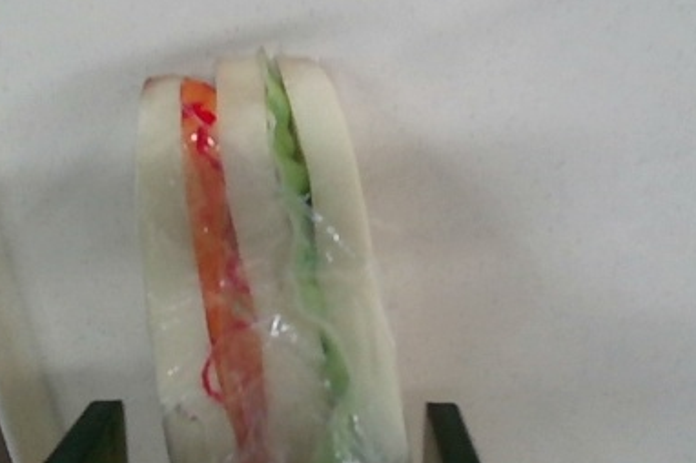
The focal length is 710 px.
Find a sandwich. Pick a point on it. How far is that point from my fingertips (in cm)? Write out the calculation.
Where the fingertips would meet: at (278, 427), depth ≈ 16.3 cm
Sandwich: at (266, 323), depth ≈ 14.2 cm
Ahead = object depth - fingertip depth = 14.2 - 16.3 = -2.1 cm
Right of the fingertips ≈ -0.1 cm
Down from the fingertips ≈ -2.8 cm
Distance = sqrt(ahead^2 + right^2 + down^2) = sqrt((-2.1)^2 + (-0.1)^2 + (-2.8)^2) = 3.5 cm
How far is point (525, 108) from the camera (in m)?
0.178
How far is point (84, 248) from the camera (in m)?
0.201
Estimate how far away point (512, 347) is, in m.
0.194
